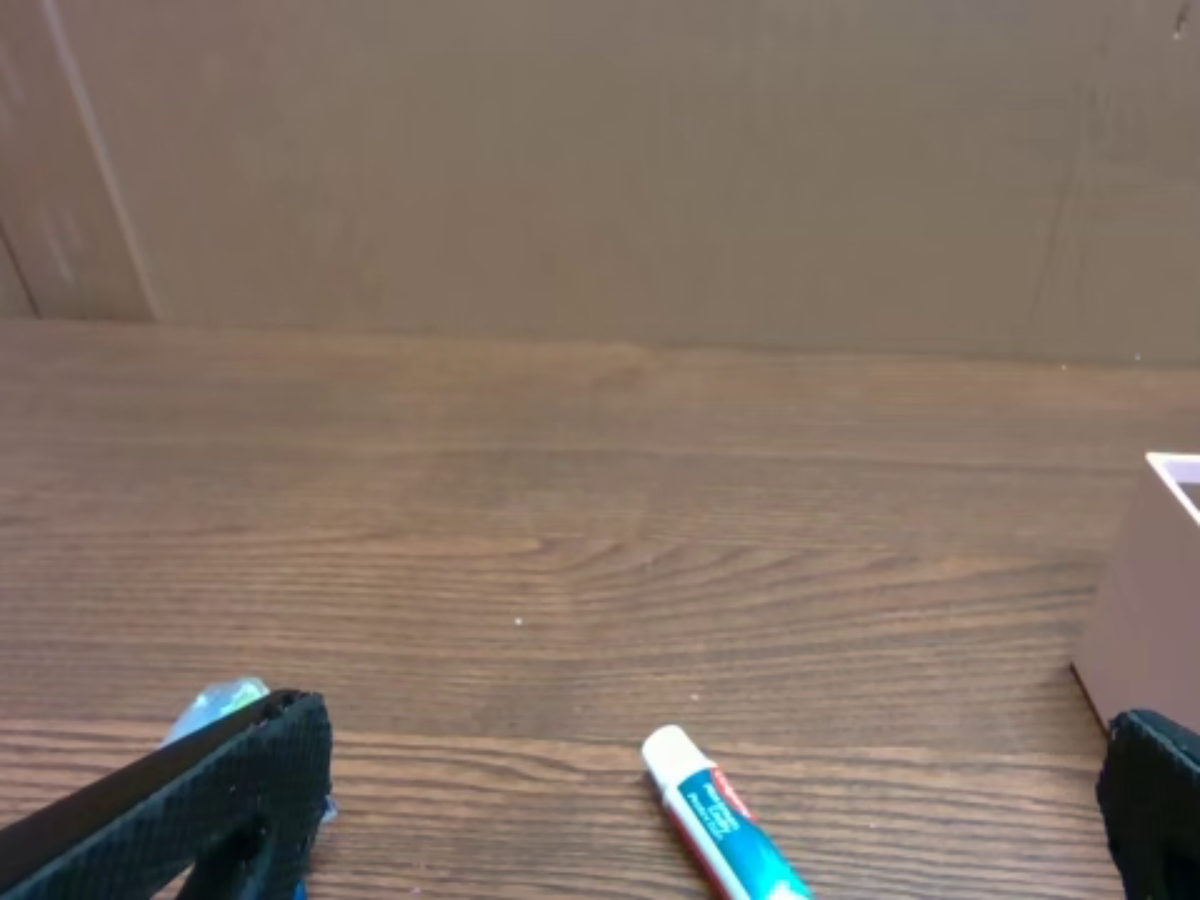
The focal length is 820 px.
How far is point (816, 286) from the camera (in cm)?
58.8
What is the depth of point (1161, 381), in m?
0.59
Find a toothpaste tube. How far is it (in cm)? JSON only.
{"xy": [723, 821], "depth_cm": 24.5}
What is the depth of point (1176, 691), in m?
0.26
